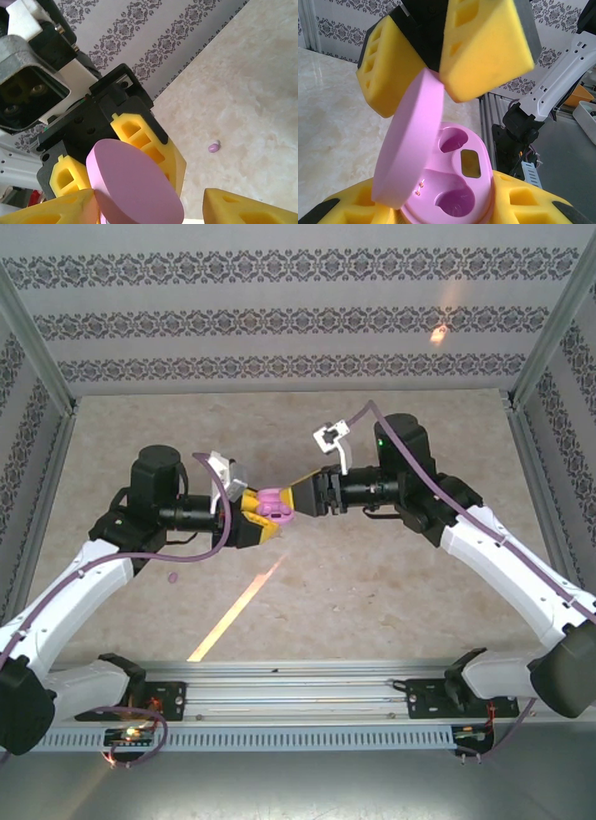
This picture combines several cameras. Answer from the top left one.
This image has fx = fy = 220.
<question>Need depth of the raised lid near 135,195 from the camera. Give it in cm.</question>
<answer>8.9 centimeters</answer>
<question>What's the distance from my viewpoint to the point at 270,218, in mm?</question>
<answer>68 millimeters</answer>
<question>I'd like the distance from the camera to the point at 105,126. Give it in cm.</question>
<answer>17.0 centimeters</answer>
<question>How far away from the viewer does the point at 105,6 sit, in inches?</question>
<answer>23.8 inches</answer>
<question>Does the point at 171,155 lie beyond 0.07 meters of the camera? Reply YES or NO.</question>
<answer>YES</answer>
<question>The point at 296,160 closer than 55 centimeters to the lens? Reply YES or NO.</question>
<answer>YES</answer>
